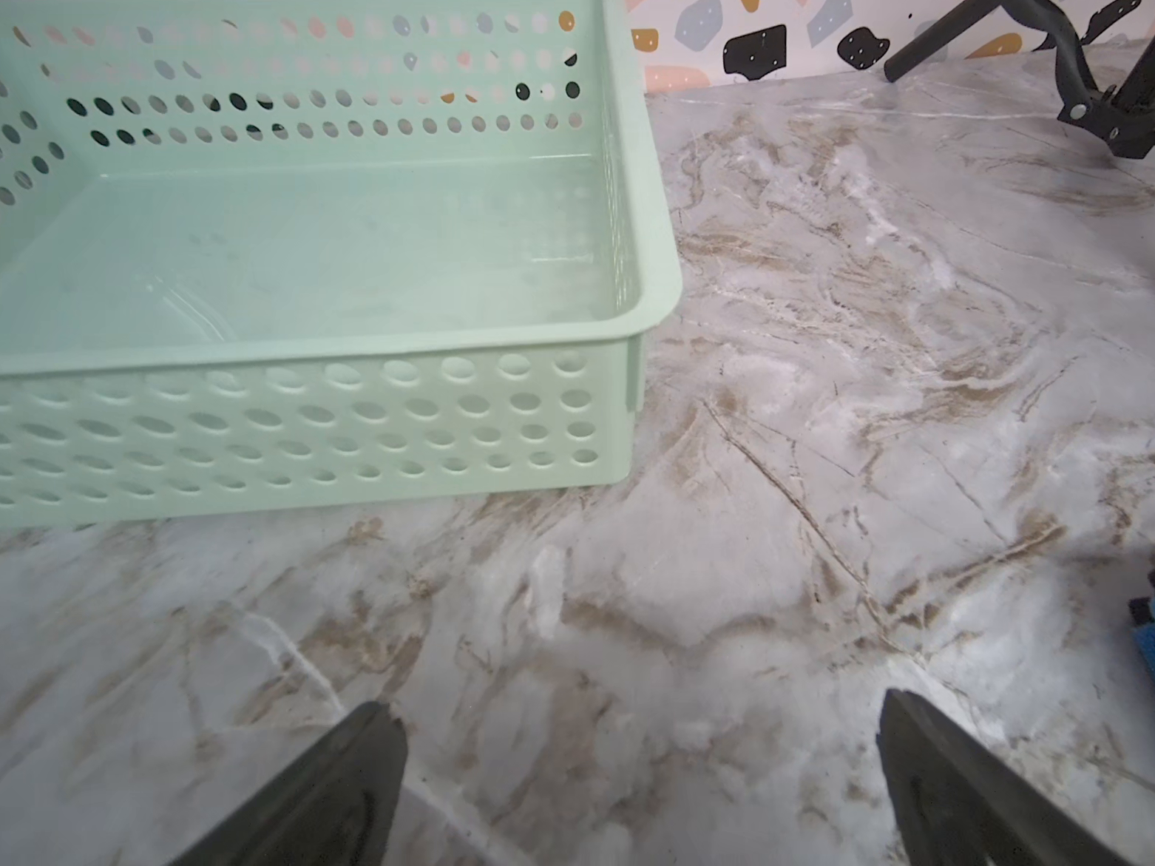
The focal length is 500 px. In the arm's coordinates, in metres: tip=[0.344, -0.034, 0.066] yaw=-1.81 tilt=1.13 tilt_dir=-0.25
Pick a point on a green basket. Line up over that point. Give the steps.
Green basket: pixel (312, 266)
Spot straight below the gripper: (641, 758)
Error right in the picture ≈ -0.166 m
Error up in the picture ≈ 0.199 m
Picture right, in the arm's axes = (cos(yaw), sin(yaw)) = (cos(-1.81), sin(-1.81)) = (-0.237, -0.972)
Picture up, in the arm's axes = (-sin(yaw), cos(yaw)) = (0.972, -0.237)
Move = error right · picture right + error up · picture up = -0.166 · (-0.237, -0.972) + 0.199 · (0.972, -0.237) = (0.233, 0.114) m
Goal = tip + move = (0.344, -0.034) + (0.233, 0.114) = (0.577, 0.080) m
Length of the move = √(0.233² + 0.114²) = 0.259 m
Lined up already (within 0.02 m)? 0.259 ≥ 0.02, so no
